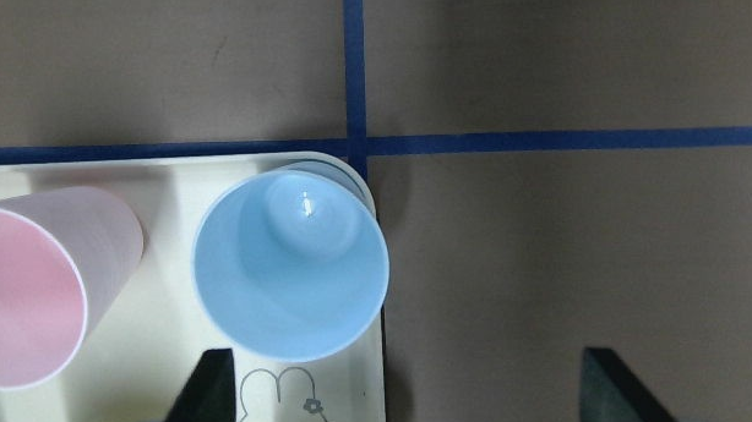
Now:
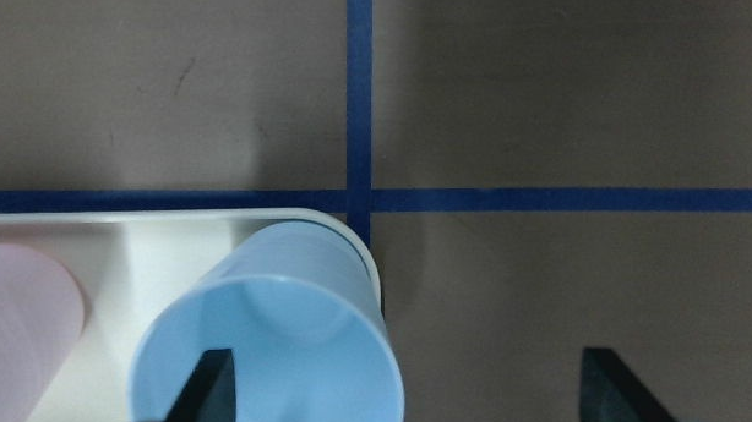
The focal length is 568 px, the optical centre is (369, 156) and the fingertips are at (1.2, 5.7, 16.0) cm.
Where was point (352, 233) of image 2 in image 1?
[353, 170]
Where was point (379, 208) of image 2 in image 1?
[373, 152]
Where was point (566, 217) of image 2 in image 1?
[522, 155]
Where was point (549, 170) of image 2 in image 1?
[507, 118]
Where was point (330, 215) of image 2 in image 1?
[335, 157]
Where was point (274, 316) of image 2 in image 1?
[293, 240]
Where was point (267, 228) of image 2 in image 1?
[286, 167]
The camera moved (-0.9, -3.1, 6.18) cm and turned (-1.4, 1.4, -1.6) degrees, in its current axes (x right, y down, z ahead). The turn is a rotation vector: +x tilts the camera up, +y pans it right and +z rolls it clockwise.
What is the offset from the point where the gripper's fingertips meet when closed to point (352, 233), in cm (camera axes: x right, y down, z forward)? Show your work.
Same point in image 1: (353, 170)
Lens distortion: small
Corrected for the turn = (353, 170) rotated by (1.4, -1.4, 1.6) degrees = (339, 155)
Shift in y = 155 - 233 = -78 px
Pixels from centre = 155 - 156 = -1 px
Depth = (focal length * move down - pixels from centre * move ahead) / shift = (568 * (-3.1) - (-1) * 6.18) / (-78) = (-1760.8 - (-6.18)) / (-78) = -1754.62 / (-78) = 22.5 cm
Right of the camera = (x - centre x) * depth / focal length = (352 - 369) * 22.5 / 568 = -0.7 cm
Down from the camera = (y - centre y) * depth / focal length = (233 - 156) * 22.5 / 568 = 3.1 cm
Offset = (right, down, depth) - fingertips = (-0.7, 3.1, 22.5) - (1.2, 5.7, 16.0) = (-1.9, -2.6, 6.5) cm
Would the fingertips close on that exact spot? no
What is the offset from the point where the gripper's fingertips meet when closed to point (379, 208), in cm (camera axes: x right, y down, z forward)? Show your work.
Same point in image 1: (373, 152)
Lens distortion: small
Corrected for the turn = (373, 152) rotated by (1.4, -1.4, 1.6) degrees = (359, 138)
Shift in y = 138 - 208 = -70 px
Pixels from centre = 138 - 156 = -18 px
Depth = (focal length * move down - pixels from centre * move ahead) / shift = (568 * (-3.1) - (-18) * 6.18) / (-70) = (-1760.8 - (-111.24)) / (-70) = -1649.56 / (-70) = 23.6 cm
Right of the camera = (x - centre x) * depth / focal length = (379 - 369) * 23.6 / 568 = 0.4 cm
Down from the camera = (y - centre y) * depth / focal length = (208 - 156) * 23.6 / 568 = 2.2 cm
Offset = (right, down, depth) - fingertips = (0.4, 2.2, 23.6) - (1.2, 5.7, 16.0) = (-0.8, -3.5, 7.6) cm
Would the fingertips close on that exact spot? no
